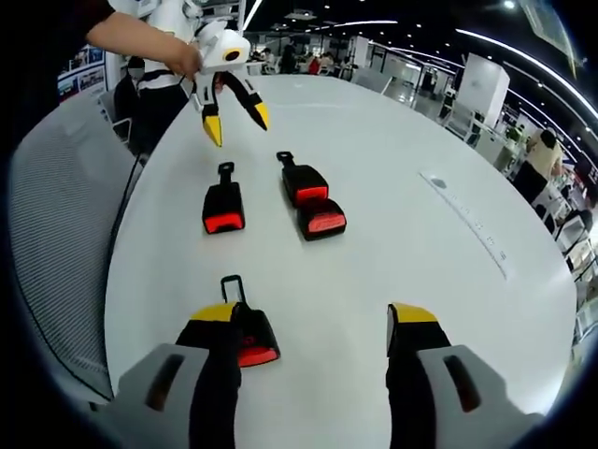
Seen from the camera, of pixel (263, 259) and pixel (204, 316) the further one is pixel (263, 259).
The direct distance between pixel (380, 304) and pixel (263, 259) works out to 0.134 metres.
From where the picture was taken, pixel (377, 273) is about 0.209 metres away.
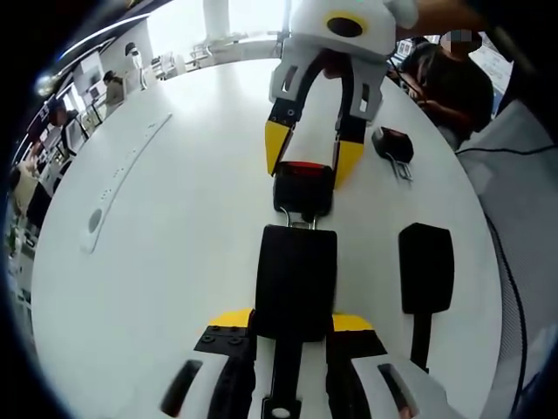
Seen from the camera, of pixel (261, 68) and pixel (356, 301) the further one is pixel (261, 68).
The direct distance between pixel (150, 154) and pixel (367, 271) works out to 0.311 metres.
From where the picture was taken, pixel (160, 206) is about 0.162 metres away.
